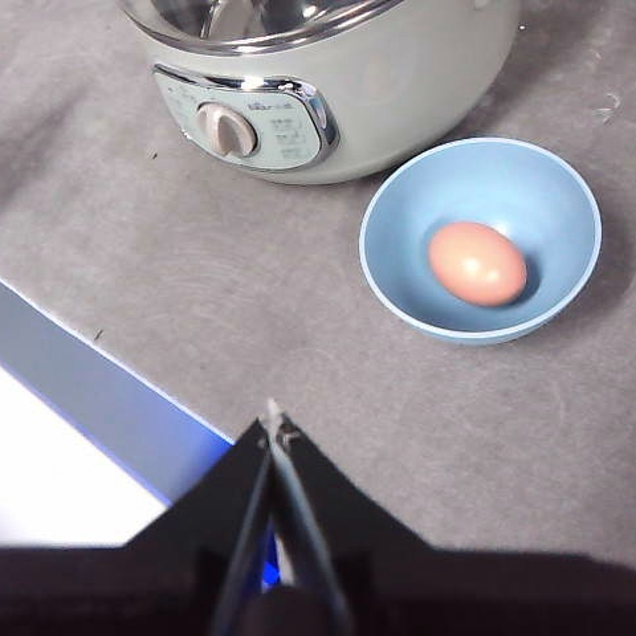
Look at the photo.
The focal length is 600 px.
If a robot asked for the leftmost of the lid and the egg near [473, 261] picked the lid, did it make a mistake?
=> no
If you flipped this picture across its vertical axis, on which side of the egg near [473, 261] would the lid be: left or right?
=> right
